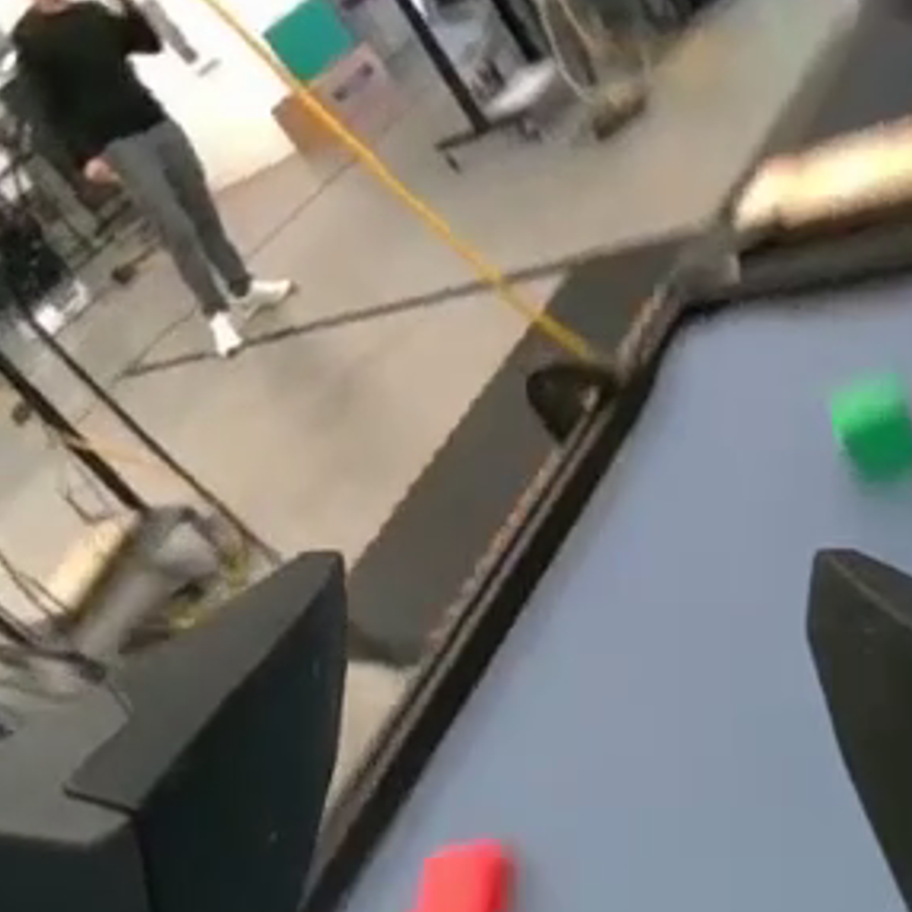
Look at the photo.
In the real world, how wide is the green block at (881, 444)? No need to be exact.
3 cm.

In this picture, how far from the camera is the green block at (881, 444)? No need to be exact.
43 cm.

